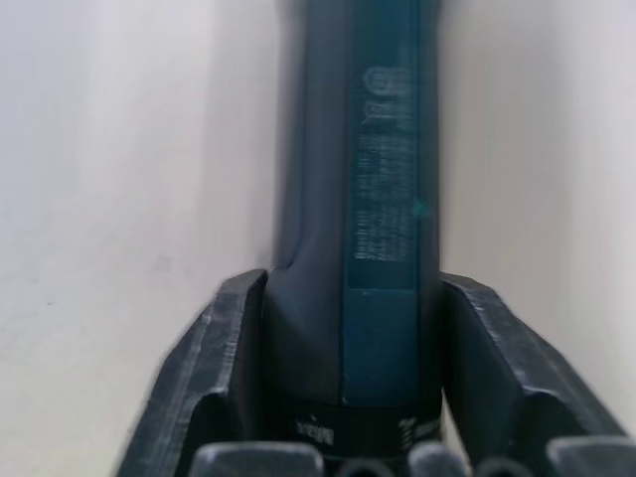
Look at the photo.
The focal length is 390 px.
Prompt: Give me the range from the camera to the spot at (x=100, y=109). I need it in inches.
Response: 4 in

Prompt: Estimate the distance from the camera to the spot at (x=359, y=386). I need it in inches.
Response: 3 in

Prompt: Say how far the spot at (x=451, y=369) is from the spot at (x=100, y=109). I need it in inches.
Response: 4 in

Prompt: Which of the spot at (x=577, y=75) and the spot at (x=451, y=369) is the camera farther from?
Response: the spot at (x=577, y=75)

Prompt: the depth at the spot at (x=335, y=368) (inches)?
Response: 3 in

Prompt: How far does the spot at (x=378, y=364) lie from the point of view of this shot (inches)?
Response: 3 in

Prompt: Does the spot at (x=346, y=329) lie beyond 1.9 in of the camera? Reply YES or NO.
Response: YES

